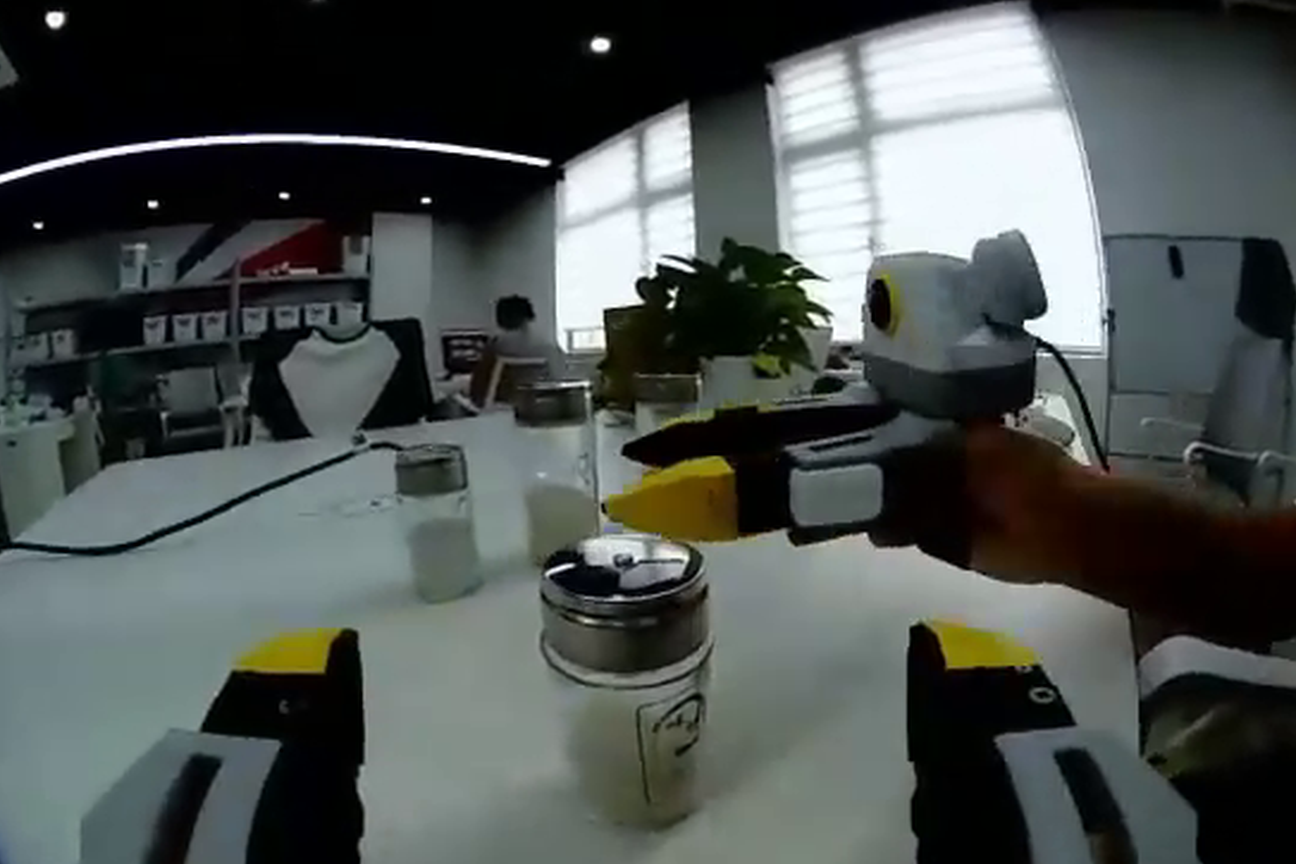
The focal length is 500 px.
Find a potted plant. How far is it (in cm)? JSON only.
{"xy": [736, 321], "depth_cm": 94.4}
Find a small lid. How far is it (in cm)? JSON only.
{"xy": [428, 471], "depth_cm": 26.3}
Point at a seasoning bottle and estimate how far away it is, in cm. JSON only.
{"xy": [626, 645], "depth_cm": 10.7}
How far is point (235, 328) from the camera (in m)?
3.415
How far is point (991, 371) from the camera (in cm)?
15.2
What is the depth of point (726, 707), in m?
0.178
